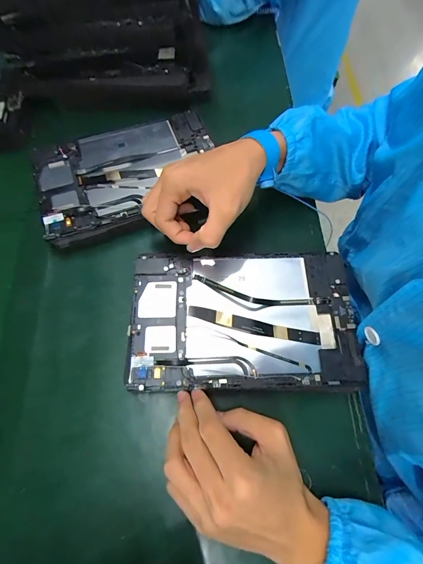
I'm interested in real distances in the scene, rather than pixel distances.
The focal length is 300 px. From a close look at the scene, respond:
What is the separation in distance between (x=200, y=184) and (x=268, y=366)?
19.7cm

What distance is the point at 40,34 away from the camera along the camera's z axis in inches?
14.86

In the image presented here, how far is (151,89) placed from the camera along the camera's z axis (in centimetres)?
43.7

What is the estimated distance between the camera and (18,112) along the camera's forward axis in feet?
1.46

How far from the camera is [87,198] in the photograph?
0.39 meters

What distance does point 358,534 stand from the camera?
0.23 metres

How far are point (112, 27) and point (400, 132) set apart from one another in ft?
1.22

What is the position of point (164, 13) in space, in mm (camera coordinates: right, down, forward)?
(-62, -358, 403)

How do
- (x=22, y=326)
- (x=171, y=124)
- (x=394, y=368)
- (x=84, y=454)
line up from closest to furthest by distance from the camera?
(x=394, y=368)
(x=84, y=454)
(x=22, y=326)
(x=171, y=124)

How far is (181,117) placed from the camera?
1.414ft

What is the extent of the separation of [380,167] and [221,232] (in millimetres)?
164

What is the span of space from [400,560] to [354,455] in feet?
0.31

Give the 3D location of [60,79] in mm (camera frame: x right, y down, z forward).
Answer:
(-210, -283, 422)

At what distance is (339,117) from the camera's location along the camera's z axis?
0.37 meters

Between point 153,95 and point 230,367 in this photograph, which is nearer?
point 230,367

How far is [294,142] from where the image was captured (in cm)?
32.1

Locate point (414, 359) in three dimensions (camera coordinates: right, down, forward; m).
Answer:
(0.161, 0.062, 0.240)

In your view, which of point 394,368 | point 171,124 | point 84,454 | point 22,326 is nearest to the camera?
point 394,368

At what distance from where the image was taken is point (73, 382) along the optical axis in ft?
1.06

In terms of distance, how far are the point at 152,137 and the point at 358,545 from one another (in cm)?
48.6

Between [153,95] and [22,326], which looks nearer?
[22,326]

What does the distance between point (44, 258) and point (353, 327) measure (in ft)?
1.19
